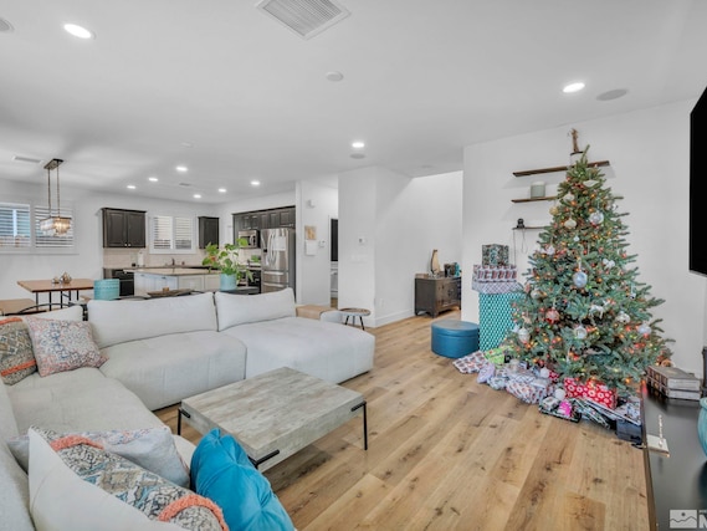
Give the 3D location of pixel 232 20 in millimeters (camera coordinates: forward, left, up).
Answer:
(2012, 738, 1494)

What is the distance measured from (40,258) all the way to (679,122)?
10392mm

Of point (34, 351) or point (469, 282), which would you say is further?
point (469, 282)

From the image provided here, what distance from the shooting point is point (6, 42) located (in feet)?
7.20

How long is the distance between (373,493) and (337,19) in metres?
2.70

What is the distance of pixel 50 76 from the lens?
8.62 ft

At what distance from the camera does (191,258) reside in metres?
9.21

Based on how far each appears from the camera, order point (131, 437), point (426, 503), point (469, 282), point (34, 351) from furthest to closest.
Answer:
point (469, 282)
point (34, 351)
point (426, 503)
point (131, 437)

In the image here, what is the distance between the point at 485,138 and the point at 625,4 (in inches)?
88.8

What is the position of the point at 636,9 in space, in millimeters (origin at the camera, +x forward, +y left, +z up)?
(1974, -1656, 1499)

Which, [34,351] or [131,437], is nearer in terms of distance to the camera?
[131,437]

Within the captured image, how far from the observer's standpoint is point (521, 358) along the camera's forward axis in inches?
121

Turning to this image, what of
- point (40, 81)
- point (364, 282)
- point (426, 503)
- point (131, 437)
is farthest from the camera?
point (364, 282)

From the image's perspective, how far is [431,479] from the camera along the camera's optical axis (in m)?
1.87

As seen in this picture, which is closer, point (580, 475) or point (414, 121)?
point (580, 475)

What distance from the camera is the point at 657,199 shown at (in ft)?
11.0

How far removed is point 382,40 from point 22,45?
2.44 m

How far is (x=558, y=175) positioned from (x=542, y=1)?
7.83 ft

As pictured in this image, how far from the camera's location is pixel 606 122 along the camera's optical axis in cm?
353

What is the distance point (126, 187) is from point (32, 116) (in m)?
3.98

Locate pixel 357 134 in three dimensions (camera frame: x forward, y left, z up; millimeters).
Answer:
(3995, -40, 1570)

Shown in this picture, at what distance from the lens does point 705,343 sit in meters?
3.13

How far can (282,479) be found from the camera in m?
1.86
